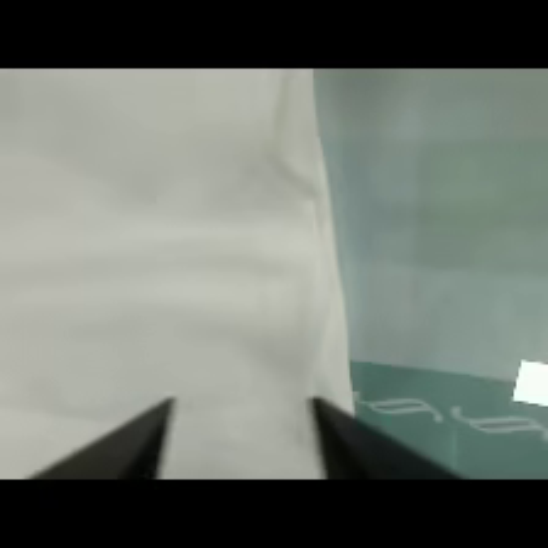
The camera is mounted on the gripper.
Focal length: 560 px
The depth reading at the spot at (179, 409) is 11 inches.
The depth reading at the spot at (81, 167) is 8 inches.
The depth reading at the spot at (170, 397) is 11 inches.
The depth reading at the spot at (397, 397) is 9 inches.
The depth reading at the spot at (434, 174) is 7 inches.
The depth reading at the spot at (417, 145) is 7 inches.
